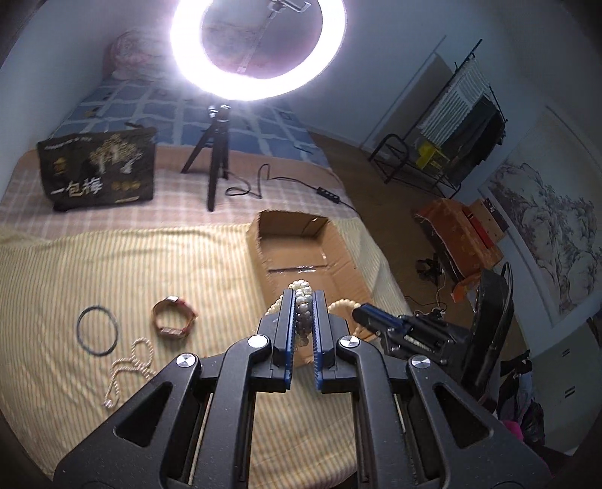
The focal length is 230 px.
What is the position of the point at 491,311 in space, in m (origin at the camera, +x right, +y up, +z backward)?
(0.135, -0.053, -0.117)

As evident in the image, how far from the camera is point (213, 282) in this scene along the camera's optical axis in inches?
13.57

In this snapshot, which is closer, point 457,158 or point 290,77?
point 290,77

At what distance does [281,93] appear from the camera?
1.120ft

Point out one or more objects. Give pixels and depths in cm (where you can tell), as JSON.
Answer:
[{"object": "bracelet", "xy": [341, 305]}, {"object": "black printed bag", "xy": [99, 171]}, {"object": "brown leather-strap wristwatch", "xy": [174, 316], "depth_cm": 27.9}, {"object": "smaller white pearl strand", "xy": [130, 367]}, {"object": "thin dark ring bangle", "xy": [97, 330]}, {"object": "black tripod", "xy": [216, 162], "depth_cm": 39.6}]

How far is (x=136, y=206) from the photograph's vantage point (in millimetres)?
350

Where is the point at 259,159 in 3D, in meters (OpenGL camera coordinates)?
(-0.118, 0.216, -0.616)

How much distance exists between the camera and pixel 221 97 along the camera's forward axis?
1.009ft

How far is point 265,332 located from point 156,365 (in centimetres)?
25.7

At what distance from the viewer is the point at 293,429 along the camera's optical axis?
247 mm

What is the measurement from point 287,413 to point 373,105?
88.03 inches

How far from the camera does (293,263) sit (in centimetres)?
43.5

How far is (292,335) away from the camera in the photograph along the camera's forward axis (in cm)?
8.5

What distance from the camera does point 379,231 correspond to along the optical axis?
1353 mm

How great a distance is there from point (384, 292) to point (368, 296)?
0.145 m

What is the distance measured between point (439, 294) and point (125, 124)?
1.735 metres

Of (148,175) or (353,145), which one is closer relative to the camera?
(148,175)

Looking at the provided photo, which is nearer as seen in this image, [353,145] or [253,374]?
[253,374]
